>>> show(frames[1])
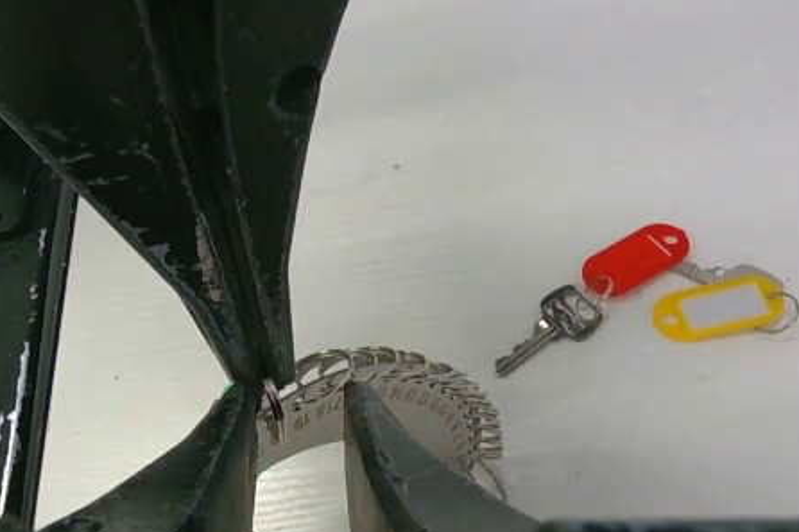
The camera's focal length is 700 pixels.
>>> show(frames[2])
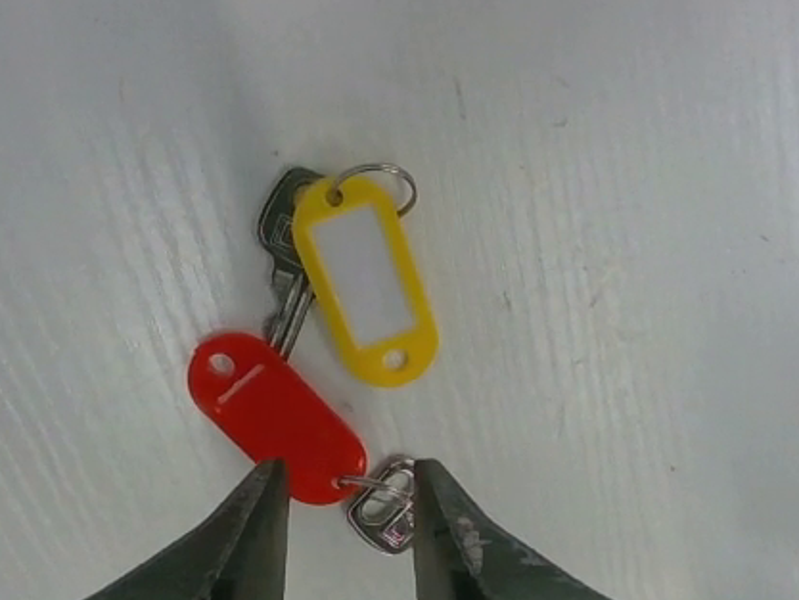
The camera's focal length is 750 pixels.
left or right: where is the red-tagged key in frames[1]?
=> Right
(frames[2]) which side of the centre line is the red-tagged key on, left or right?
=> Left
